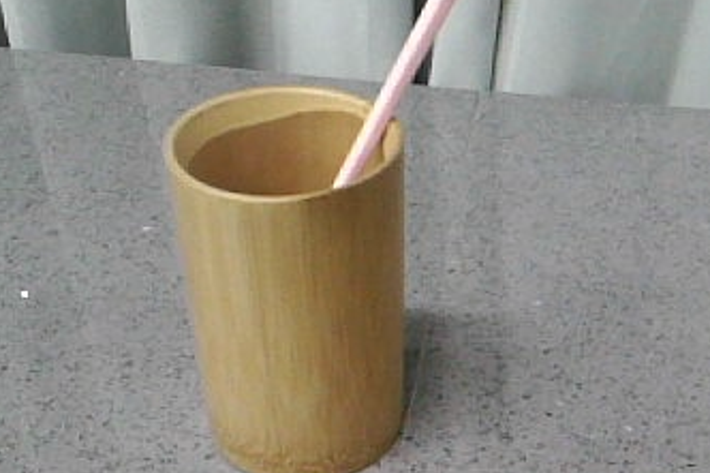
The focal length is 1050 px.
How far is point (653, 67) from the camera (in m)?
0.709
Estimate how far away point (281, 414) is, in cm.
38.4
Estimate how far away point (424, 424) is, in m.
0.440
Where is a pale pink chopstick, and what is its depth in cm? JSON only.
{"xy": [413, 52], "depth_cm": 35.8}
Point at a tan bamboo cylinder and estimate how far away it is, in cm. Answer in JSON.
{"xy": [289, 260], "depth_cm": 33.9}
